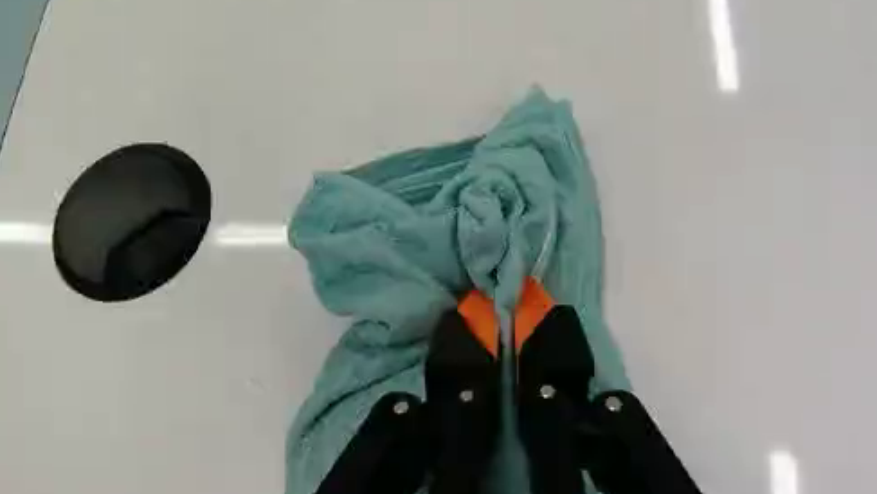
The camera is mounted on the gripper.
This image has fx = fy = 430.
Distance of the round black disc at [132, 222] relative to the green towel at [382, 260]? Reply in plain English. It's about 165mm.
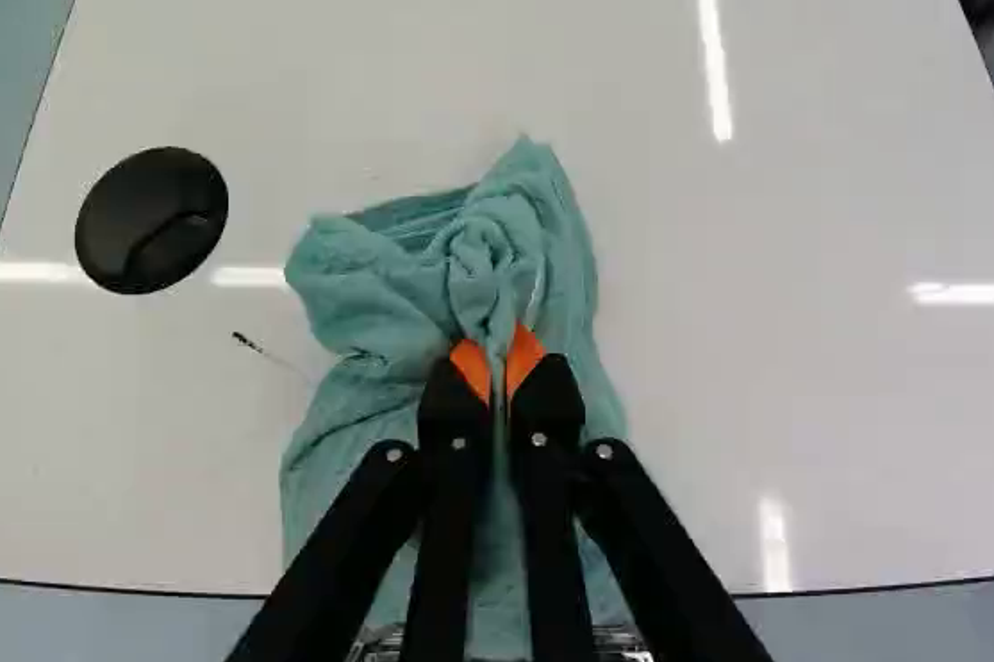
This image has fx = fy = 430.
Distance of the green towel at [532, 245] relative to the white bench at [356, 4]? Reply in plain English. It's about 216mm.
